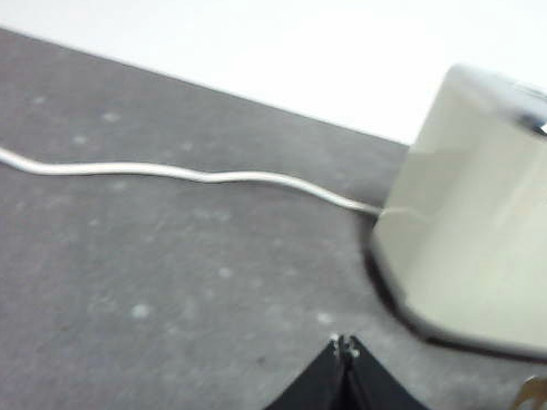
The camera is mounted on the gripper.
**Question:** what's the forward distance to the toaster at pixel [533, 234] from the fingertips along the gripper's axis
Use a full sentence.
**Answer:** The along-axis distance from the fingertips to the toaster at pixel [533, 234] works out to 19.9cm.

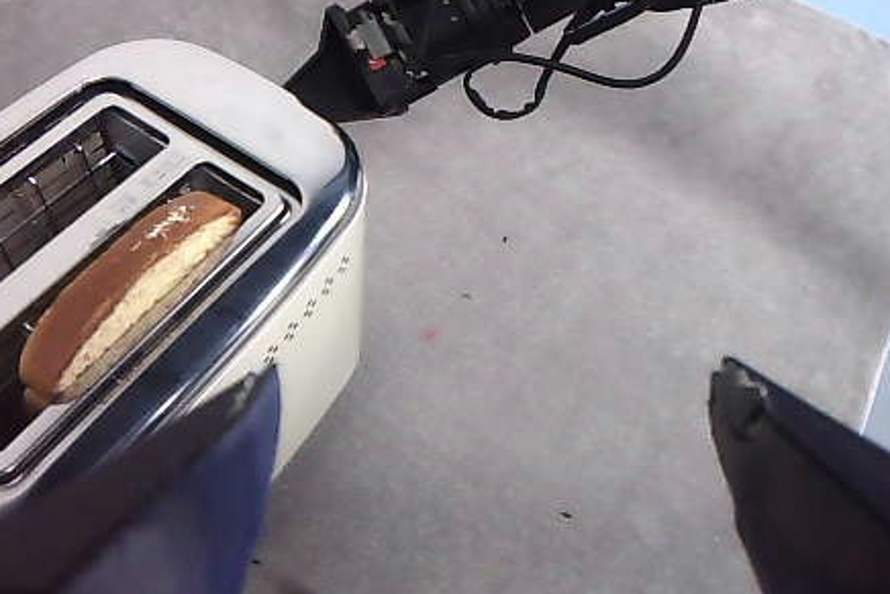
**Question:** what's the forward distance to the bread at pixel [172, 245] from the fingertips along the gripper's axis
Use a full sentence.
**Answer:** The along-axis distance from the fingertips to the bread at pixel [172, 245] works out to 20.7cm.

